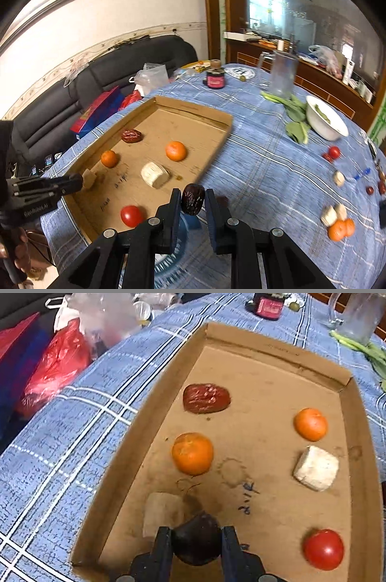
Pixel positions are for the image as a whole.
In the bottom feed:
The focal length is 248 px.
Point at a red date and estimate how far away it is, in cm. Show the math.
Location: (206, 399)
Edges: (206, 383), (206, 414)
Apparent size = 414 - 383 = 31 px
Physical size ≈ 2.8 cm
Depth = focal length * physical size / apparent size = 248 * 2.8 / 31 = 22.4 cm
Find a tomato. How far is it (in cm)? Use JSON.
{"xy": [323, 548], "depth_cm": 15.1}
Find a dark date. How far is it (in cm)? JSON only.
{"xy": [196, 538], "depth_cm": 11.2}
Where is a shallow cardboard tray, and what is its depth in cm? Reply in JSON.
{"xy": [363, 456], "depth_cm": 20.7}
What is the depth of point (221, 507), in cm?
18.4
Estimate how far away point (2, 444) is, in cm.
49.0
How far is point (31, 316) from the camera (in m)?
0.451
